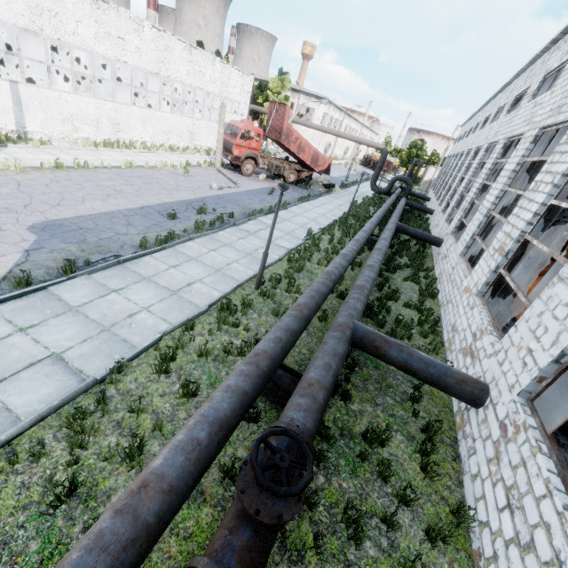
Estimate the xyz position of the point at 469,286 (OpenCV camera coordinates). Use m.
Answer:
(6.28, 0.08, 9.64)

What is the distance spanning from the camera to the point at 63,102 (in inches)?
669

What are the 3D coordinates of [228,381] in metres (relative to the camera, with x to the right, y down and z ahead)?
(-0.84, 1.47, 4.30)

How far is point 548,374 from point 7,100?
24.1 meters

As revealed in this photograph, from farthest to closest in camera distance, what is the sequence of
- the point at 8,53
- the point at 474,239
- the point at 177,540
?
the point at 8,53
the point at 474,239
the point at 177,540

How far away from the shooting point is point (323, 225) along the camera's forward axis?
17.4 metres

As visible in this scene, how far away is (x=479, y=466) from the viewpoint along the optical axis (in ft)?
16.6

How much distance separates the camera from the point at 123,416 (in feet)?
15.3

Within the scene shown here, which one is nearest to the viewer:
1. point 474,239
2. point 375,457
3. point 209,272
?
point 375,457

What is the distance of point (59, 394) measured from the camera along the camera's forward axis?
4676 mm

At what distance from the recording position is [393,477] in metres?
5.01

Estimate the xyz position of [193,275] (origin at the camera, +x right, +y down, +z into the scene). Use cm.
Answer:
(-282, -26, 880)

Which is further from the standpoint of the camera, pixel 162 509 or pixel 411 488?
pixel 411 488

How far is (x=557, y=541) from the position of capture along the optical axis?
324cm

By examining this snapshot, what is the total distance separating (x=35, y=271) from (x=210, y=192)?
1143 cm

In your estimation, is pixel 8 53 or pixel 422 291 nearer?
pixel 422 291

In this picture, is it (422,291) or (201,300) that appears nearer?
(201,300)

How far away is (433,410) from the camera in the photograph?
21.8ft

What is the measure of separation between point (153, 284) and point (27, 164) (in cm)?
1064

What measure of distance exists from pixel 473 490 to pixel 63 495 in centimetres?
626

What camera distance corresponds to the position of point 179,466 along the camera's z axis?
3.12 meters

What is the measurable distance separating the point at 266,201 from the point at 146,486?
17.4 m

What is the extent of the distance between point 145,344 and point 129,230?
6.02 metres
